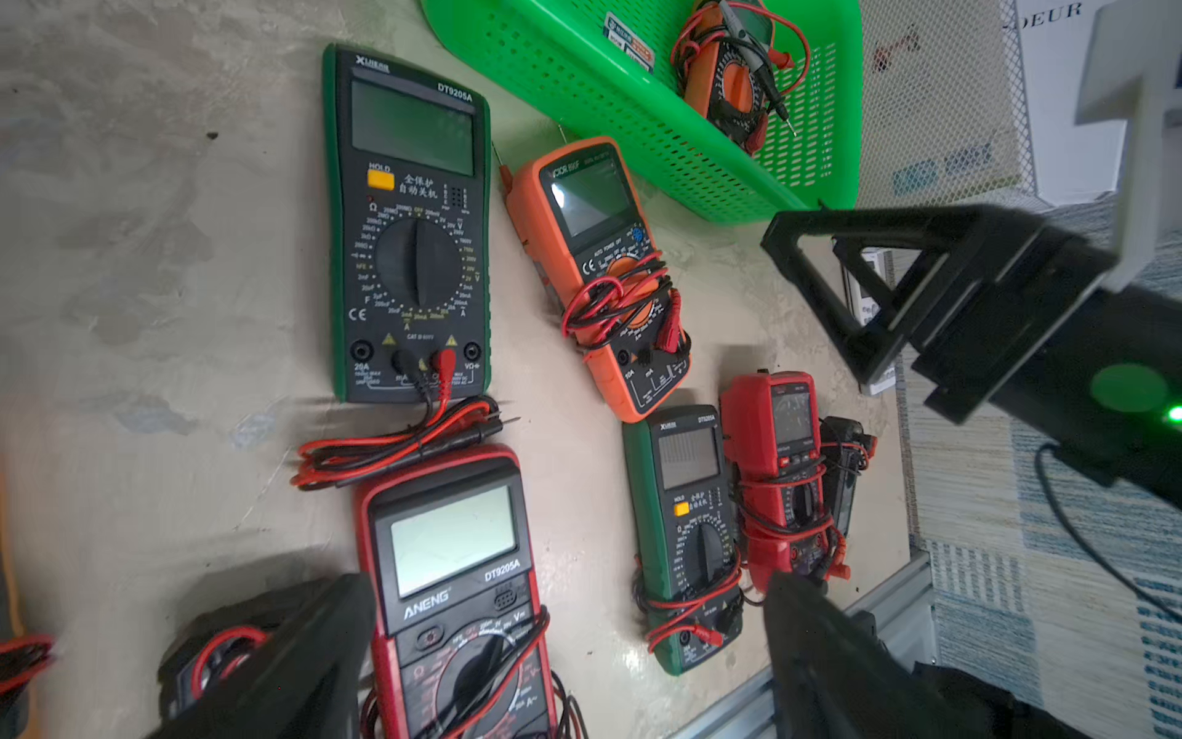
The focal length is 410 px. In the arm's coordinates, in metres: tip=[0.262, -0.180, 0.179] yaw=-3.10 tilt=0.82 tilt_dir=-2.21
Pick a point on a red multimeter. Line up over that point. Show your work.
Red multimeter: at (455, 575)
Spot straight below the gripper: (423, 502)
Error right in the picture ~ 0.018 m
Error up in the picture ~ -0.036 m
Picture right, in the arm's axes = (cos(yaw), sin(yaw)) = (cos(-3.10), sin(-3.10)) = (-0.999, -0.042)
Picture up, in the arm's axes = (-sin(yaw), cos(yaw)) = (0.042, -0.999)
Move = error right * picture right + error up * picture up = 0.018 * (-0.999, -0.042) + (-0.036) * (0.042, -0.999) = (-0.019, 0.035) m
Target = tip + move = (0.262, -0.180) + (-0.019, 0.035) = (0.243, -0.145) m
Distance to move = sqrt((-0.019)**2 + 0.035**2) = 0.040 m
Lined up before moving (within 0.02 m)? 0.040 >= 0.02, so no
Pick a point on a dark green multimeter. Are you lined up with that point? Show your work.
Dark green multimeter: at (409, 224)
Spot straight below the gripper: (423, 502)
Error right in the picture ~ -0.013 m
Error up in the picture ~ 0.129 m
Picture right, in the arm's axes = (cos(yaw), sin(yaw)) = (cos(-3.10), sin(-3.10)) = (-0.999, -0.042)
Picture up, in the arm's axes = (-sin(yaw), cos(yaw)) = (0.042, -0.999)
Move = error right * picture right + error up * picture up = -0.013 * (-0.999, -0.042) + 0.129 * (0.042, -0.999) = (0.018, -0.128) m
Target = tip + move = (0.262, -0.180) + (0.018, -0.128) = (0.280, -0.308) m
Distance to move = sqrt(0.018**2 + (-0.128)**2) = 0.129 m
Lined up (within 0.02 m)? 0.129 >= 0.02, so no
